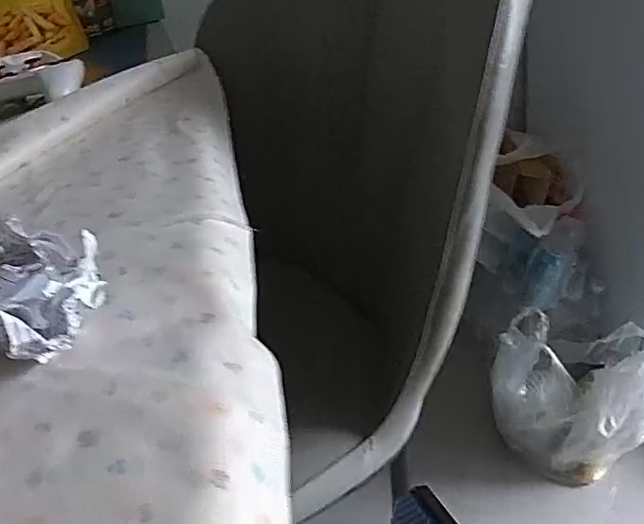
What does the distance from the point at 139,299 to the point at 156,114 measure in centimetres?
26.4

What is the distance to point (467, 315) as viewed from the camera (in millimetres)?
1248

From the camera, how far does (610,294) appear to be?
1.05 meters

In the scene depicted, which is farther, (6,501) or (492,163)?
(492,163)

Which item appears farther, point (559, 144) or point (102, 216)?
point (559, 144)

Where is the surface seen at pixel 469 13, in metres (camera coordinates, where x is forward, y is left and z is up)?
(0.430, -0.130, 0.199)

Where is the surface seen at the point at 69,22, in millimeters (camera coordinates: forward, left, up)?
(747, 350, 369)

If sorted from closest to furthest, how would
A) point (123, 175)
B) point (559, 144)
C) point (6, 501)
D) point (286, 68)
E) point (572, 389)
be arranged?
point (6, 501), point (123, 175), point (286, 68), point (572, 389), point (559, 144)

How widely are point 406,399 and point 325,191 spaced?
0.897 ft

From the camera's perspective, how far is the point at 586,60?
97.0 cm

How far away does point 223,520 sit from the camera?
17.5cm

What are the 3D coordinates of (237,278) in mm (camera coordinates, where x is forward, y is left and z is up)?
(298, 44, -9)

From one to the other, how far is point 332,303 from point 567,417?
51.1 centimetres

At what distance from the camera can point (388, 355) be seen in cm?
58.4

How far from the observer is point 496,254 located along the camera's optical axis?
41.80 inches

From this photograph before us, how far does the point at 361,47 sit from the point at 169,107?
23.3 centimetres

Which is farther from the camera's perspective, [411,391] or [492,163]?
[411,391]

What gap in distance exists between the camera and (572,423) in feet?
2.98

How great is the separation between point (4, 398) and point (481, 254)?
99.7 centimetres

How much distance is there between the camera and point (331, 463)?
0.53 meters

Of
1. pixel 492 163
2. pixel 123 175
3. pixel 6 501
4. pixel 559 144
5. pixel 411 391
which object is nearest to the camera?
pixel 6 501

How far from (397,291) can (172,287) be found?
32.3cm

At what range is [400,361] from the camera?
0.54m
